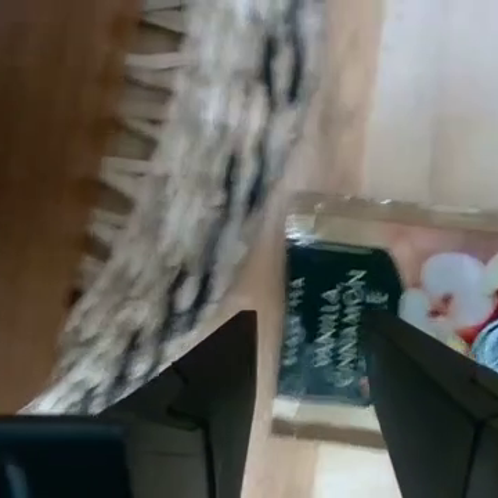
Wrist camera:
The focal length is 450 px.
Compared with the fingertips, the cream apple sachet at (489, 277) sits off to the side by 4.1cm right.
